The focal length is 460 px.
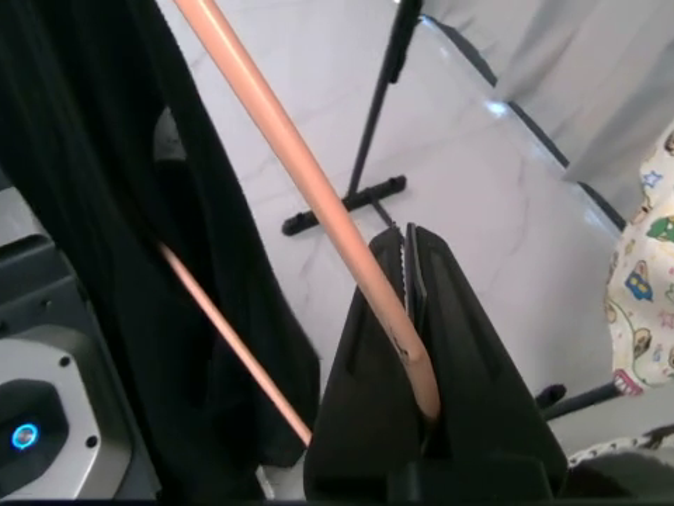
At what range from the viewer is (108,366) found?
0.352 m

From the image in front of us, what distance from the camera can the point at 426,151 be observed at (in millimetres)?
1496

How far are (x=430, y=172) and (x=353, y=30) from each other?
0.687 metres

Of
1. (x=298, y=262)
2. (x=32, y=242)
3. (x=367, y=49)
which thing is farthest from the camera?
(x=367, y=49)

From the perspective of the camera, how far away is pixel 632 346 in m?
0.554

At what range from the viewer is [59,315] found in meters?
0.366

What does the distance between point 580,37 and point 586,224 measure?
23.19 inches

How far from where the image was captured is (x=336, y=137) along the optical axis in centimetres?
145.7

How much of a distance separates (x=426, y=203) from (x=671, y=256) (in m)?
0.917

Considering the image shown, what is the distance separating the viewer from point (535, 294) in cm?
128.0

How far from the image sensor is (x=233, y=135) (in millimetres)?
1399

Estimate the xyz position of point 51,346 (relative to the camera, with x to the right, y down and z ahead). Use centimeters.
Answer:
(-20.8, 6.8, 34.2)

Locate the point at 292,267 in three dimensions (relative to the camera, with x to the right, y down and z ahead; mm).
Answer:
(-115, 39, 1214)

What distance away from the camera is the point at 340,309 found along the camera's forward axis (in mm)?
1169

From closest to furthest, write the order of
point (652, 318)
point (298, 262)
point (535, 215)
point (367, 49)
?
point (652, 318)
point (298, 262)
point (535, 215)
point (367, 49)

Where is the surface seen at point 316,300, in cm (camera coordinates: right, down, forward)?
(-5.0, 12.1, 117.7)

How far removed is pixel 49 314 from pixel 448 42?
1.795 m

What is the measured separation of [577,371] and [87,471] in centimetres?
120.1

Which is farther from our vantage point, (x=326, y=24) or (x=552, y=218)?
(x=326, y=24)

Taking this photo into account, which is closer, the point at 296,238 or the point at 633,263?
the point at 633,263

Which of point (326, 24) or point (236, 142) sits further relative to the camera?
point (326, 24)

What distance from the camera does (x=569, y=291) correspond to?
130.1 centimetres

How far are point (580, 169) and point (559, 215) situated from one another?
175 mm
